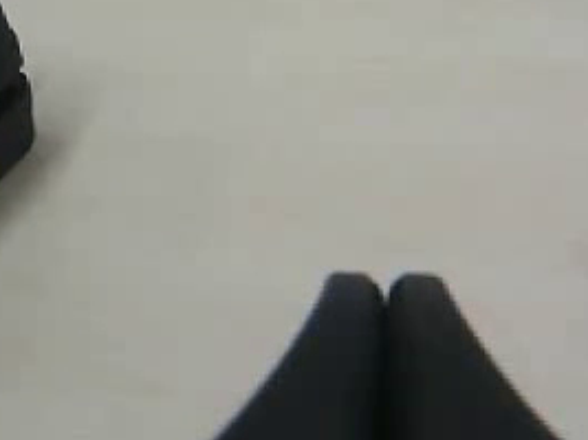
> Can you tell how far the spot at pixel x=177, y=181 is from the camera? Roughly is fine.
The distance from the camera to the spot at pixel x=177, y=181 comes out to 38 cm.
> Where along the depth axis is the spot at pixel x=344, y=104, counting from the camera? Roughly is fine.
The depth of the spot at pixel x=344, y=104 is 41 cm.
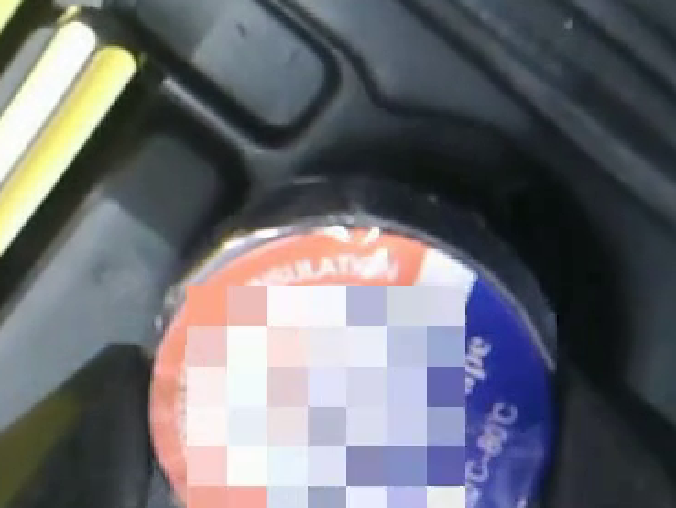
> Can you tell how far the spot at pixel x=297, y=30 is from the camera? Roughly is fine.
The distance from the camera to the spot at pixel x=297, y=30 comes out to 14 cm.
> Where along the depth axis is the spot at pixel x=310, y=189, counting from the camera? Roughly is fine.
The depth of the spot at pixel x=310, y=189 is 12 cm.
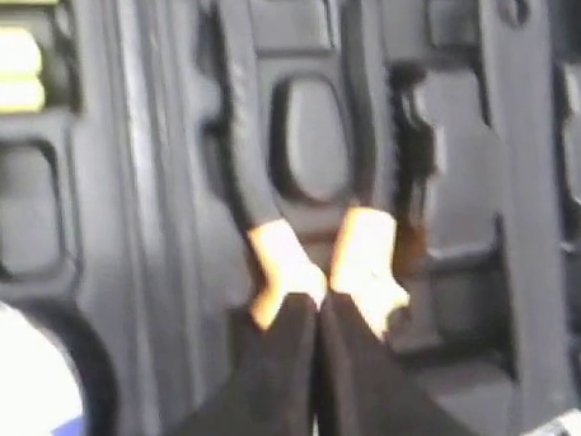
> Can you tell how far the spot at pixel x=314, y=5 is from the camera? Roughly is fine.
The distance from the camera to the spot at pixel x=314, y=5 comes out to 18 cm.
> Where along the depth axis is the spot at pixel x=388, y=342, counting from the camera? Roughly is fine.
The depth of the spot at pixel x=388, y=342 is 19 cm.
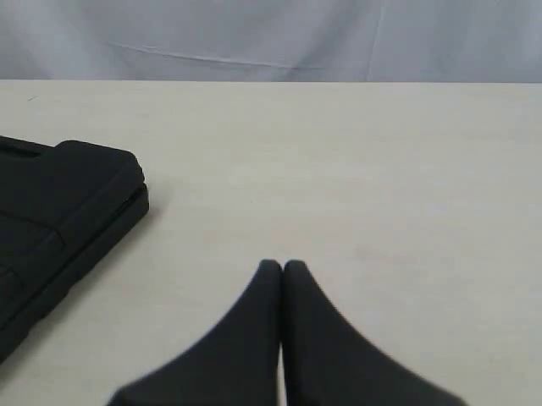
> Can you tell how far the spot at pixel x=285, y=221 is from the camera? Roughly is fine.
The distance from the camera to the spot at pixel x=285, y=221 comes out to 38 cm.
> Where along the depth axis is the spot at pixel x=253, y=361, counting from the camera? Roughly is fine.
The depth of the spot at pixel x=253, y=361 is 7 cm.
